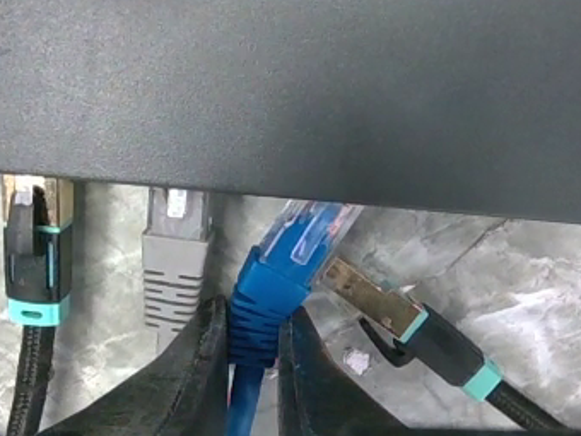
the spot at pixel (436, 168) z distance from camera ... 11.5 centimetres
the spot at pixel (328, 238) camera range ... 13.0 centimetres
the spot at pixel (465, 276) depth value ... 14.6 centimetres
